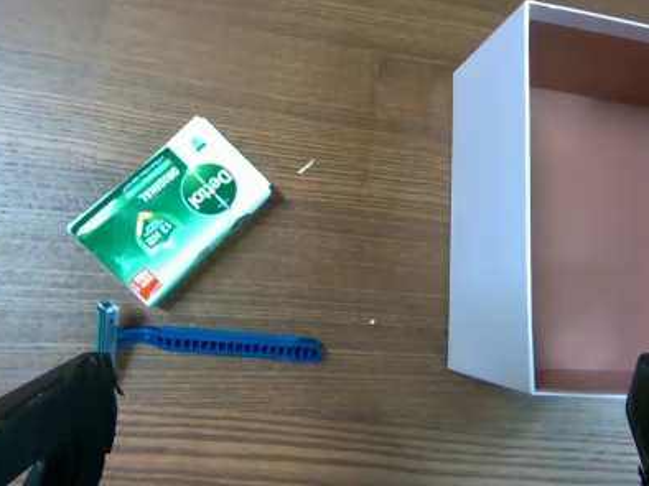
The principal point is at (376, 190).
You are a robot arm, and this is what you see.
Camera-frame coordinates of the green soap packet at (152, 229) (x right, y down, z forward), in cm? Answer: (-11.0, 1.9, 26.4)
